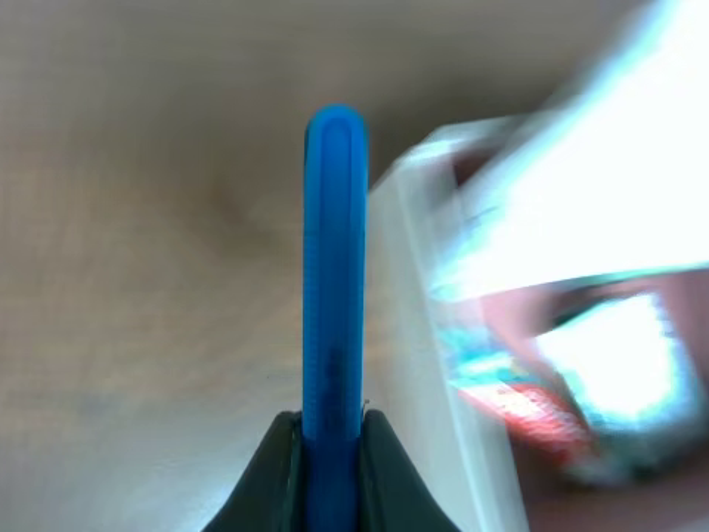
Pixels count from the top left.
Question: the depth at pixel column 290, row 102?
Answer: 32.5cm

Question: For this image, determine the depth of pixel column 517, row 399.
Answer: 29.0cm

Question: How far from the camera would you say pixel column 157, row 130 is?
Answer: 29.6cm

